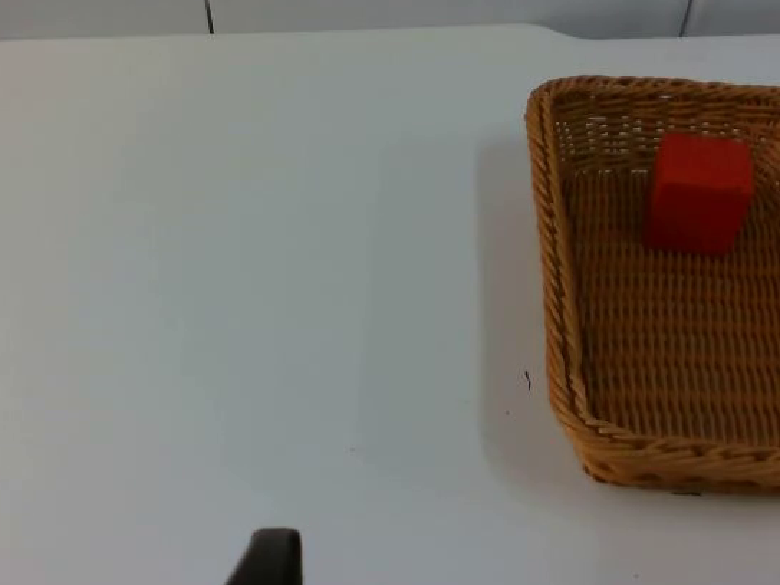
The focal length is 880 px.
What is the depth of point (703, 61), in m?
0.713
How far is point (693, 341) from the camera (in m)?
0.505
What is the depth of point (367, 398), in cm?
50.2
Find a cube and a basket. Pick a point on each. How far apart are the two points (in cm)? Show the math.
Cube: at (701, 193), depth ≈ 51.2 cm
Basket: at (662, 339), depth ≈ 50.5 cm
Gap across the image ≈ 8.8 cm
Depth gap = 51.2 - 50.5 = 0.7 cm
Straight-line distance = √(gap across the image² + depth gap²) = √(8.8² + 0.7²) = 8.8 cm
